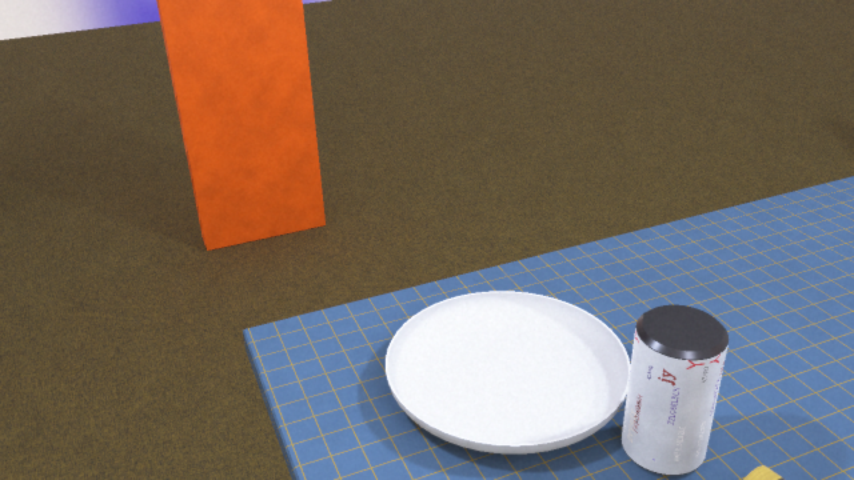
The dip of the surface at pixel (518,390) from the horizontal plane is 0 degrees.
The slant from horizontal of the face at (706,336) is 0 degrees.
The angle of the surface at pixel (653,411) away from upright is 0 degrees.
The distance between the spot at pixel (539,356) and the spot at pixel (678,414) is 7 in.
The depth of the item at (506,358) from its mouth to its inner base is 1 in.
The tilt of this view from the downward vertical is 60 degrees.
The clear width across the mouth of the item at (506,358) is 8 in.
